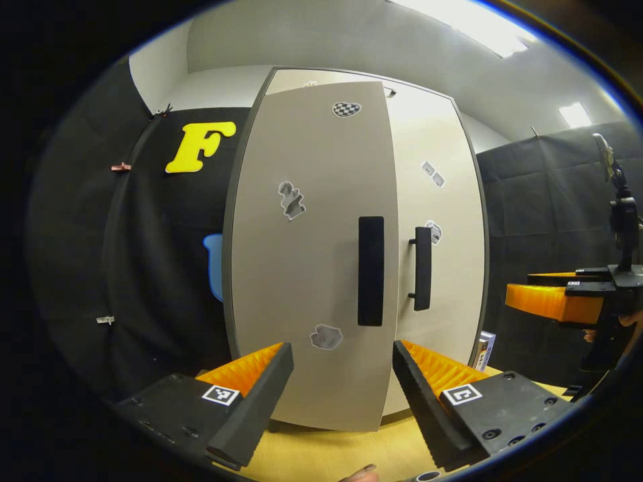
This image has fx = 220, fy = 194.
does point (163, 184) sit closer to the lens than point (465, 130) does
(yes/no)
no
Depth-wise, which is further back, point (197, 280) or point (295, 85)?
point (197, 280)
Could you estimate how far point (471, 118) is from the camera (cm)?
131.4 cm
